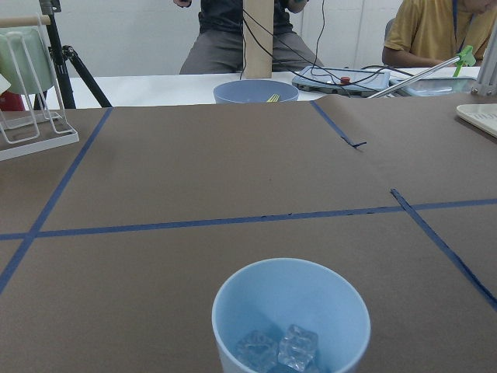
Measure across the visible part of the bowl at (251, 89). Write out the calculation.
Physical size ≈ 19.6 cm
Edge pixels: (213, 92), (296, 89)
Apparent size = sqrt((296 - 213)^2 + (92 - 89)^2) = 83 px
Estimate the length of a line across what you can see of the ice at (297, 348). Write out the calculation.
Physical size ≈ 2.0 cm
Edge pixels: (280, 341), (314, 355)
Apparent size = sqrt((314 - 280)^2 + (355 - 341)^2) = 37 px
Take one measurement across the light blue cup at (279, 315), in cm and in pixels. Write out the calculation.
Physical size ≈ 8.0 cm
Edge pixels: (212, 315), (368, 315)
Apparent size = 368 - 212 = 156 px
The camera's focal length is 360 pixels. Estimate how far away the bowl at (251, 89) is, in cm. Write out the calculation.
Distance from the camera = focal length * physical size / apparent size = 360 * 19.6 / 83 = 85.0 cm
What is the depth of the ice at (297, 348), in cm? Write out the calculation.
Distance from the camera = focal length * physical size / apparent size = 360 * 2.0 / 37 = 19.5 cm
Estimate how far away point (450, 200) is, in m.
0.423
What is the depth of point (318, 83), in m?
1.127
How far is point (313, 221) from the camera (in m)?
0.386
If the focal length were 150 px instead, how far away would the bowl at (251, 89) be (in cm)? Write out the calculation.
Distance from the camera = focal length * physical size / apparent size = 150 * 19.6 / 83 = 35.4 cm
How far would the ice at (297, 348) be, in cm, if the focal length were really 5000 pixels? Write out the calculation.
Distance from the camera = focal length * physical size / apparent size = 5000 * 2.0 / 37 = 270.3 cm
